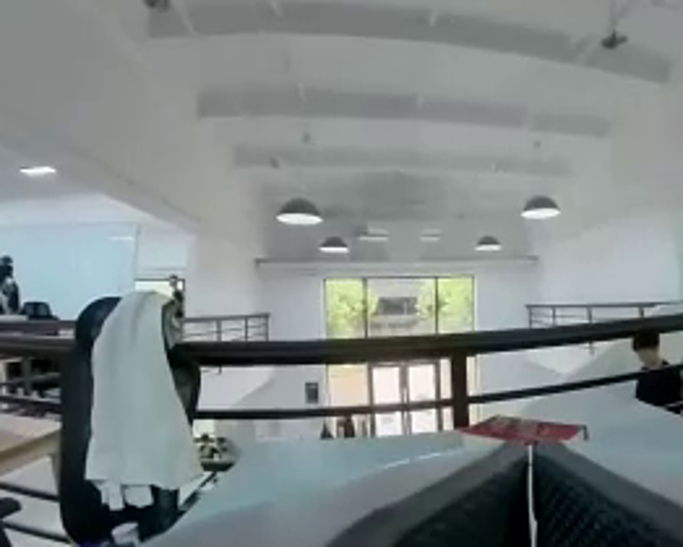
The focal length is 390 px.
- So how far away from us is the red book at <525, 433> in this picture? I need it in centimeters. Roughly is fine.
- around 82cm
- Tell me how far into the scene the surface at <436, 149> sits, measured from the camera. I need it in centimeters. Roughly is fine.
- around 591cm
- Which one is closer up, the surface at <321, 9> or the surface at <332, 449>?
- the surface at <332, 449>
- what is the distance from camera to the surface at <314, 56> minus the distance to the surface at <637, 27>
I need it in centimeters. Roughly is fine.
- around 160cm
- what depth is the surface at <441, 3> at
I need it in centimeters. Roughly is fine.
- around 316cm
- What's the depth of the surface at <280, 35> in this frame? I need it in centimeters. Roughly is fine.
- around 367cm
